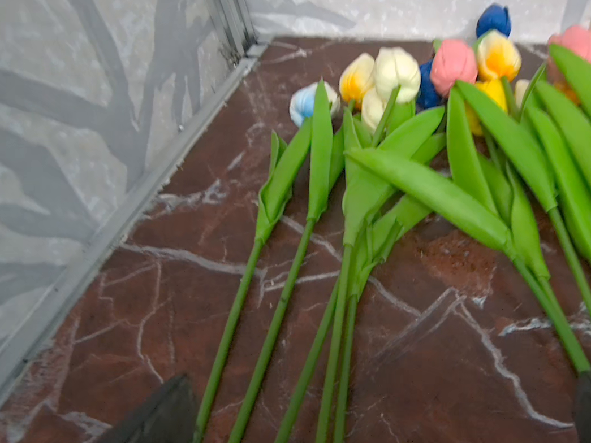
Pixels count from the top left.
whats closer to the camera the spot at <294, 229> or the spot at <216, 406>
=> The spot at <216, 406>.
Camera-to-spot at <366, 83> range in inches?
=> 11.7 inches.
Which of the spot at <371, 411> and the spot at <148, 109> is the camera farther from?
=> The spot at <148, 109>.
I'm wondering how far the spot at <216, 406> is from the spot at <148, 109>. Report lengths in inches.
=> 11.6 inches.
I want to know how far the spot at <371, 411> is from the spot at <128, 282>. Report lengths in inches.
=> 6.6 inches.
